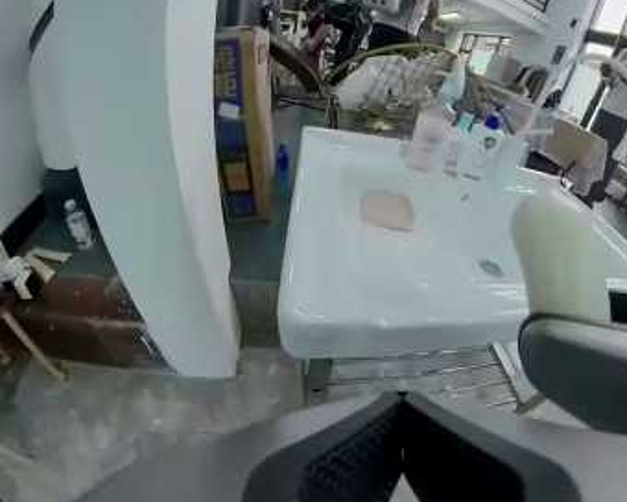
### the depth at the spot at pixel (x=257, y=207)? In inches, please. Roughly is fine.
45 inches

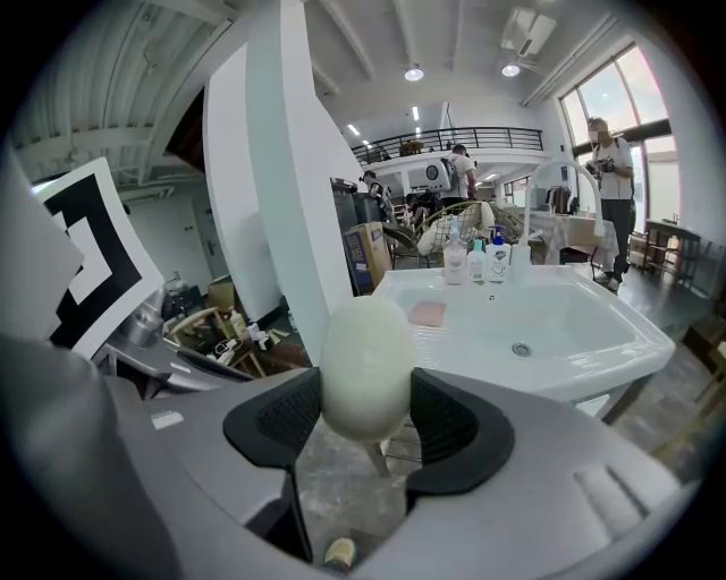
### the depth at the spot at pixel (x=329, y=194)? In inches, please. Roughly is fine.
28 inches

